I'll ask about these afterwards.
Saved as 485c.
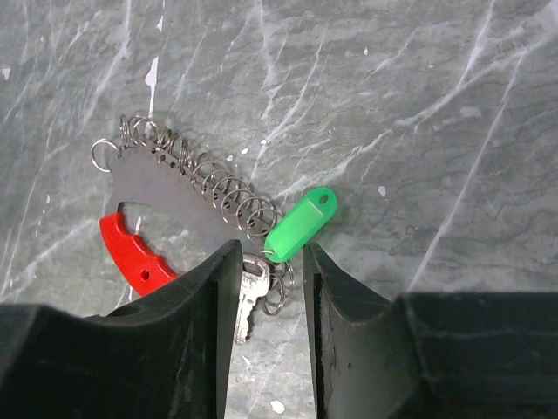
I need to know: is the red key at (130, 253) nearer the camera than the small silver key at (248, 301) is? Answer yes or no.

no

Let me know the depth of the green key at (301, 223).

17.8 cm

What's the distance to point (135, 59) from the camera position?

24.7 cm

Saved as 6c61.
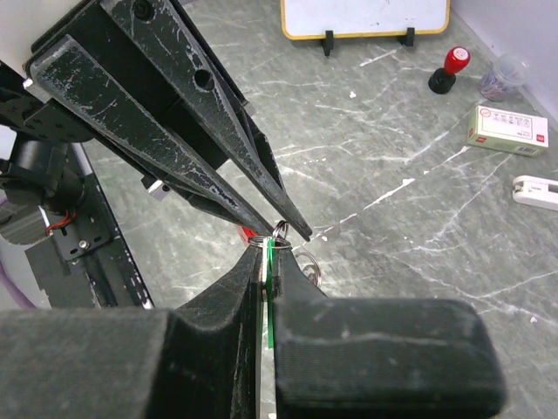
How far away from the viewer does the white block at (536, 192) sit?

51.4 cm

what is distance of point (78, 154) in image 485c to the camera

26.4 cm

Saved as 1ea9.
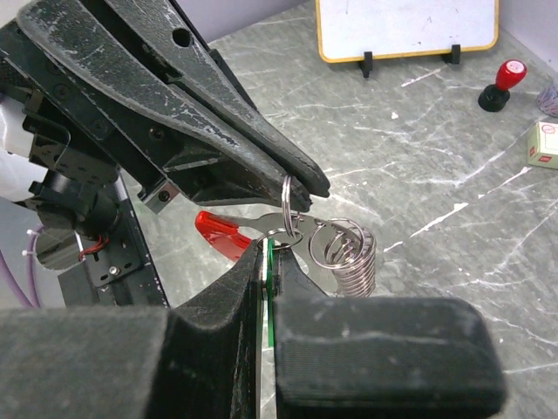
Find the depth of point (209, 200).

16.6 cm

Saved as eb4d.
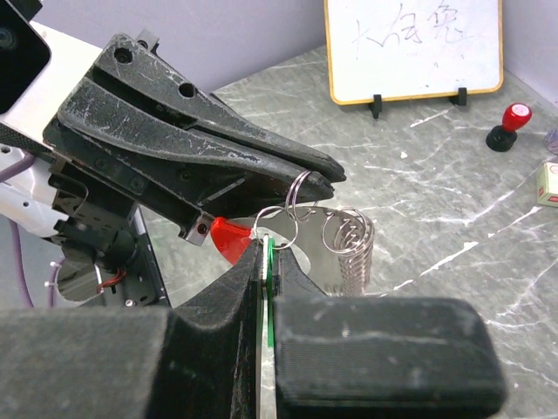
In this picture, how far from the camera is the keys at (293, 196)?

14.3 cm

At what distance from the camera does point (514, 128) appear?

52.0 cm

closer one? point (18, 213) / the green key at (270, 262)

the green key at (270, 262)

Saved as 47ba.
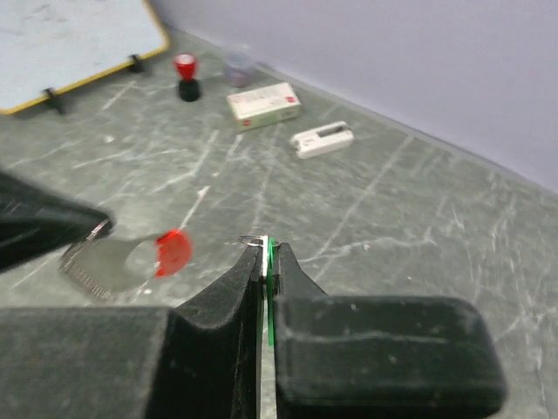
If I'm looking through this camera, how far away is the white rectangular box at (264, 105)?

57.2 cm

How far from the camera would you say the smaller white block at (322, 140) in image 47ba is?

56.8 cm

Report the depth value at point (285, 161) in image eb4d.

14.5 cm

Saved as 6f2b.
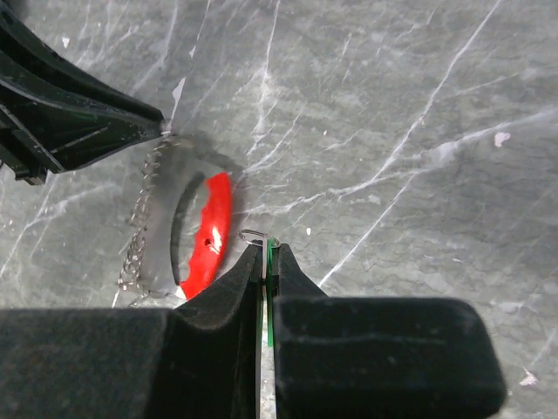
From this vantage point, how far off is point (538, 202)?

20.4 cm

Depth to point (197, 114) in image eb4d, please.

15.5 cm

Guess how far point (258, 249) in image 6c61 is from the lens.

13.7 cm

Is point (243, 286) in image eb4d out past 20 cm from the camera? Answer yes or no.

no

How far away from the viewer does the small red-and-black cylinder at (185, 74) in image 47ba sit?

55.6 cm

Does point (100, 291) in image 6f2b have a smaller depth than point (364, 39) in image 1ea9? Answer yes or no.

yes

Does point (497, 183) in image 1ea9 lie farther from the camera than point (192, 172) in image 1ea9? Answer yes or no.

yes

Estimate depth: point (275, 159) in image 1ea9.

12.8 cm

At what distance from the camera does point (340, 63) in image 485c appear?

18.6 cm

